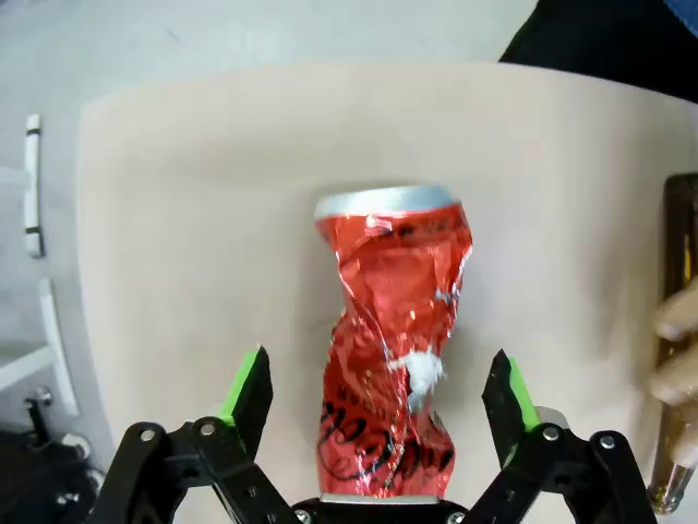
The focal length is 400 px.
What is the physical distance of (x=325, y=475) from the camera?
0.14 m

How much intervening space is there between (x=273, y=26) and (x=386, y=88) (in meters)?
1.01

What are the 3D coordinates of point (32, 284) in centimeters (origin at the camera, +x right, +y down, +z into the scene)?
(-109.2, 5.7, 105.2)

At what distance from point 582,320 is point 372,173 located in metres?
0.12

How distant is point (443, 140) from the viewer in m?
0.16

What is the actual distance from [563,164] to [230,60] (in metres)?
1.05

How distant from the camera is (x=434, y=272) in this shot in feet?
0.40

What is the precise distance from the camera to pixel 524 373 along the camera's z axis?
170 millimetres

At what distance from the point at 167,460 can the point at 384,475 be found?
74 mm

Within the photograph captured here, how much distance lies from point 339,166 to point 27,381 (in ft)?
5.23

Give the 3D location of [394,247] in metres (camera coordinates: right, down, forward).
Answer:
(0.013, -0.006, 0.117)

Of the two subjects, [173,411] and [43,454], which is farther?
[43,454]

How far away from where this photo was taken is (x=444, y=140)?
0.520ft

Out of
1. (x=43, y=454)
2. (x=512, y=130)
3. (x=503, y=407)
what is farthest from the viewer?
(x=43, y=454)

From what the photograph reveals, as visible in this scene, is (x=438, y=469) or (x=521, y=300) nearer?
(x=438, y=469)

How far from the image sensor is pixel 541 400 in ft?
0.56

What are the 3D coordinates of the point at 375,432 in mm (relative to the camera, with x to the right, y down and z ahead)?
(9, 57, 128)

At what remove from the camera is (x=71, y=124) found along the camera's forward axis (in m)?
0.99

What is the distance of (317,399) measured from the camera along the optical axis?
17.3cm

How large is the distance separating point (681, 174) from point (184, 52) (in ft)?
3.90

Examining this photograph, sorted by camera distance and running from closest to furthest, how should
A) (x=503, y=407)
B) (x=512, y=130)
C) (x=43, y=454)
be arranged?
(x=503, y=407) → (x=512, y=130) → (x=43, y=454)

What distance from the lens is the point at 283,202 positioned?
0.16 metres
